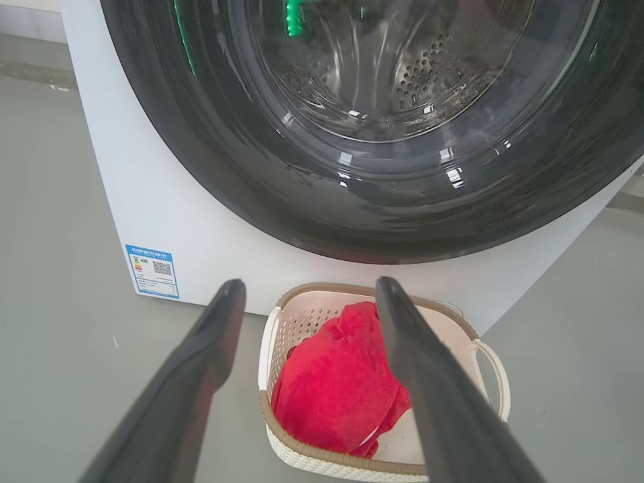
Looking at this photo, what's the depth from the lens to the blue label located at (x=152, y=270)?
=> 0.50 metres
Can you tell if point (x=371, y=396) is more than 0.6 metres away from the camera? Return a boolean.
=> false
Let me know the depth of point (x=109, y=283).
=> 0.53 metres
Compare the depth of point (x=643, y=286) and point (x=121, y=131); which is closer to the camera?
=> point (x=121, y=131)
